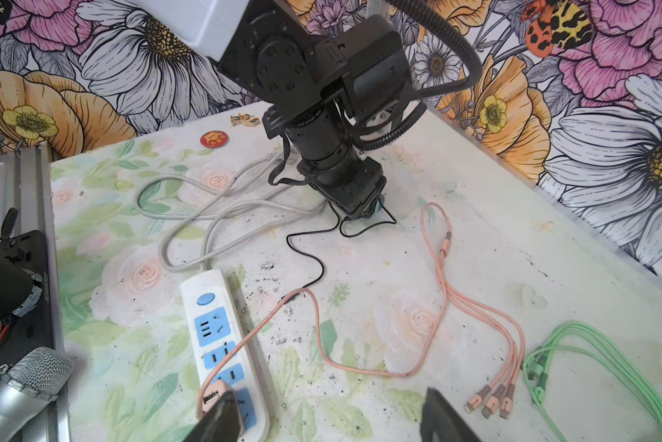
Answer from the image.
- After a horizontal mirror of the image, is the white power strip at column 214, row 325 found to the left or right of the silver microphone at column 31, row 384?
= left
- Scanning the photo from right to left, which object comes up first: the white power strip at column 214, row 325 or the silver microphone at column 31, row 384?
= the white power strip
